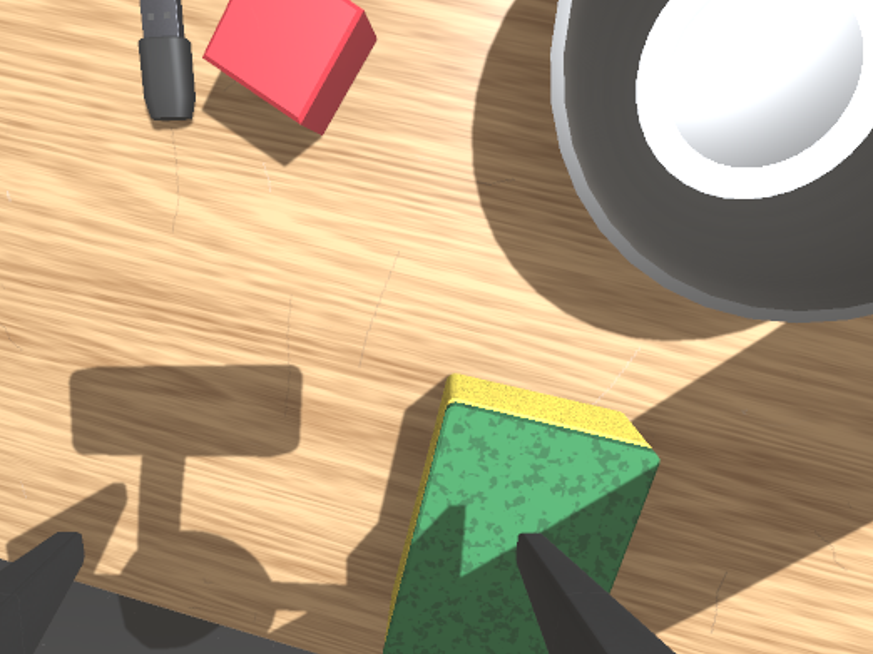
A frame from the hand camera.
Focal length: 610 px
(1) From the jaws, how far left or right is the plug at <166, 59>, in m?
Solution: About 0.04 m left, I think.
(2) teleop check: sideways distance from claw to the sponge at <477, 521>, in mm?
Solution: About 50 mm right, I think.
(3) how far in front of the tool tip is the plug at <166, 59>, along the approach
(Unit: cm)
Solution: About 9 cm, forward only.
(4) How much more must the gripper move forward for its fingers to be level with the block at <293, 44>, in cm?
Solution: Around 6 cm to go.
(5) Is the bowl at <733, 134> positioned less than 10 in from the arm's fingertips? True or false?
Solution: True
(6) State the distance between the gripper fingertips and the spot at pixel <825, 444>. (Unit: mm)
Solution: The fingertips are 177 mm from the spot at pixel <825, 444>.
